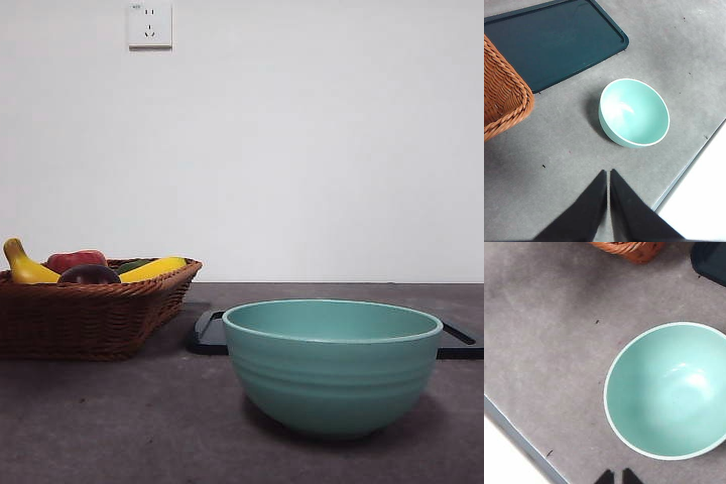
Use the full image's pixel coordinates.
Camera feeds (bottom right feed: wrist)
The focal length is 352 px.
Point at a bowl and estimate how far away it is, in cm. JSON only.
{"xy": [677, 389], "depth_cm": 34.2}
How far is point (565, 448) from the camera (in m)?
0.365
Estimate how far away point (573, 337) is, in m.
0.412
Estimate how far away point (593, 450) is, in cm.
35.5
